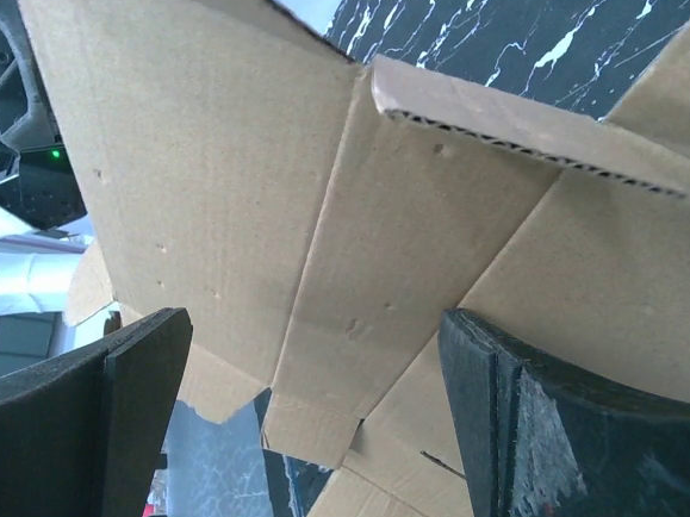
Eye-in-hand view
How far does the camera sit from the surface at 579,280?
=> 122 millimetres
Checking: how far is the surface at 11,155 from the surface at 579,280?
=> 375 millimetres
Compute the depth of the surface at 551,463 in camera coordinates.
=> 76 millimetres
